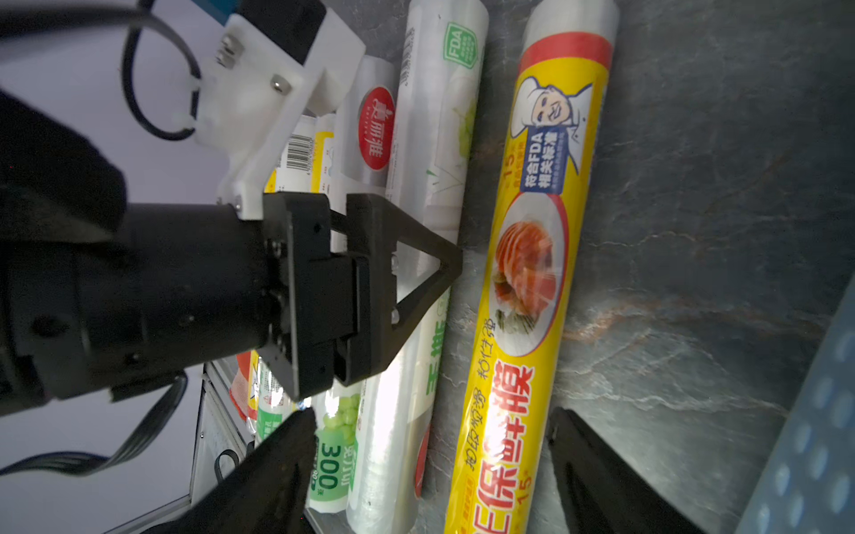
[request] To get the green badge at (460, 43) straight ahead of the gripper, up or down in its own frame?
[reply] Up.
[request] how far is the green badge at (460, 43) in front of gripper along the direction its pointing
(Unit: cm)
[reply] 13.1 cm.
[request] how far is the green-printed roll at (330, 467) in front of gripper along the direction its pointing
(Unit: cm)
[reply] 6.6 cm.
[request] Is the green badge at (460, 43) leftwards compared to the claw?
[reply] No.
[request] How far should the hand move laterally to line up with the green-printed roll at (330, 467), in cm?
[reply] Left by 7.1 cm.
